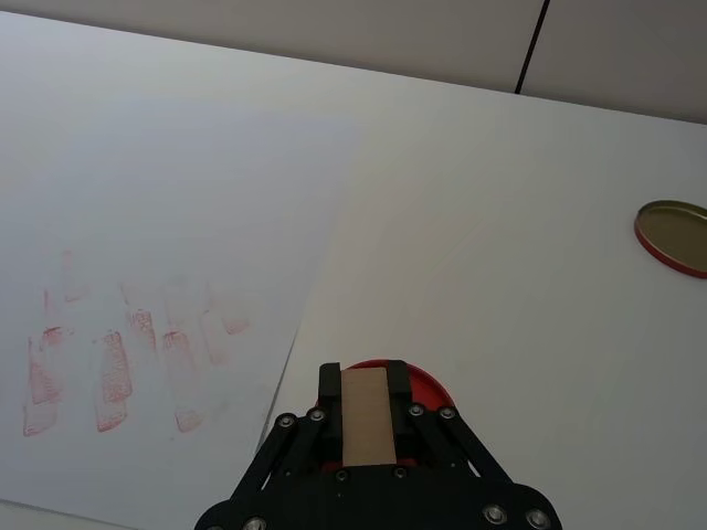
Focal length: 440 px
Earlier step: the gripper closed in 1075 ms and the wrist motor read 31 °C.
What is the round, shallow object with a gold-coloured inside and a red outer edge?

A jar lid

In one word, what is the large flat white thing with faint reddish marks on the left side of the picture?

Paper

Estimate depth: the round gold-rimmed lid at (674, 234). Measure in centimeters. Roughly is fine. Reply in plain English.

29 cm from the camera.

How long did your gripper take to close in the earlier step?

My gripper took 1075 ms to close.

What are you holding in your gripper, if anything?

You asked about my gripper: I am holding a flat, light-brown rectangular block between its jaws.

